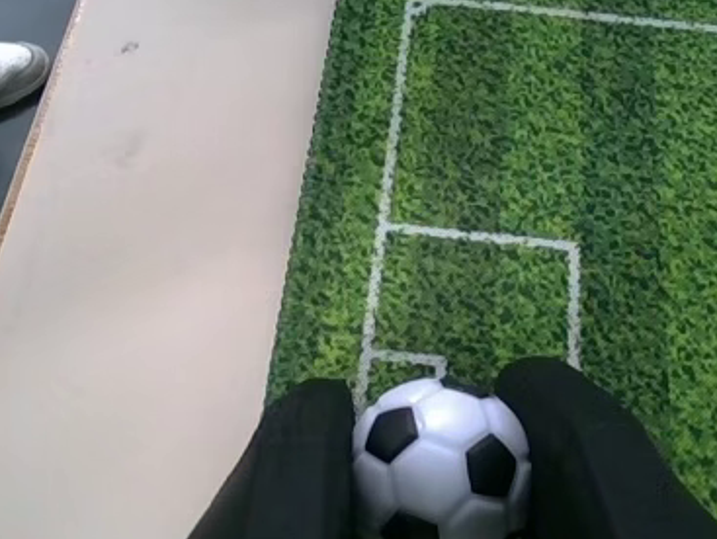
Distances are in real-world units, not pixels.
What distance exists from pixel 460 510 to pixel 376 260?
0.05 m

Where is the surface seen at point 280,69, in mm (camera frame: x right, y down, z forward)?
(-13, -35, 139)

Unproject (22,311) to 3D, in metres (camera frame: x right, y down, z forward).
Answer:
(-0.051, 0.007, 0.120)

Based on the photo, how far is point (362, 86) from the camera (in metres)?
0.14

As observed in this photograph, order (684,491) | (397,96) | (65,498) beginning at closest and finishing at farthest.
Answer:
(684,491) < (65,498) < (397,96)

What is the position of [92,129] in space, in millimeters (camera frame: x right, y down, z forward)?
(-45, -23, 134)

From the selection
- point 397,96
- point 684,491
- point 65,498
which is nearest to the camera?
point 684,491

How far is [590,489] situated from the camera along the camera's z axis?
68 mm

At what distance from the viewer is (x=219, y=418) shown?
4.37 inches

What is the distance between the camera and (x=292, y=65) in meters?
0.14

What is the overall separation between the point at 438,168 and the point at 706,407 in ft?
0.18

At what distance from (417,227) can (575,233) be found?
0.081 ft

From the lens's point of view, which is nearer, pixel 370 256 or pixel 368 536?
pixel 368 536

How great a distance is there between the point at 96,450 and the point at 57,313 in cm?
2.3

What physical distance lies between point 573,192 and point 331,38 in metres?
0.05

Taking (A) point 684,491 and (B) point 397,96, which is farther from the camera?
(B) point 397,96

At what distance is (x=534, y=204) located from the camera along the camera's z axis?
12.3 centimetres

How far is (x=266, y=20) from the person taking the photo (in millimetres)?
144

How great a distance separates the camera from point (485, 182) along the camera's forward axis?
4.93 inches

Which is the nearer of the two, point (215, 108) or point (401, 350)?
point (401, 350)

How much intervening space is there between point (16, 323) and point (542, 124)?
89 millimetres

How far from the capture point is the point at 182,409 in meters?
0.11

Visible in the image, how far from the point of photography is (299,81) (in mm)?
138
